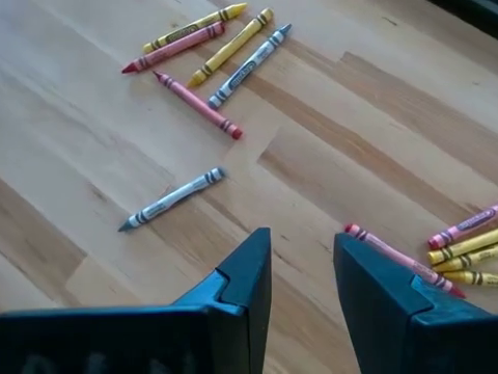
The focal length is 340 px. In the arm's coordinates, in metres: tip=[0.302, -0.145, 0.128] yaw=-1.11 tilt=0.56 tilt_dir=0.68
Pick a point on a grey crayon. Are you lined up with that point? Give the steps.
Grey crayon: pixel (174, 199)
Going straight down, the gripper lands at: (318, 248)
Offset right in the picture: about -0.107 m
Offset up in the picture: about 0.036 m
Picture right, in the arm's axes = (cos(yaw), sin(yaw)) = (cos(-1.11), sin(-1.11)) = (0.445, -0.896)
Picture up, in the arm's axes = (-sin(yaw), cos(yaw)) = (0.896, 0.445)
Move = offset right * picture right + offset up * picture up = -0.107 * (0.445, -0.896) + 0.036 * (0.896, 0.445) = (-0.015, 0.112) m
New position = tip + move = (0.302, -0.145) + (-0.015, 0.112) = (0.287, -0.033) m
Length of the move = sqrt((-0.015)^2 + 0.112^2) = 0.113 m
Lined up (within 0.02 m)? 0.113 >= 0.02, so no
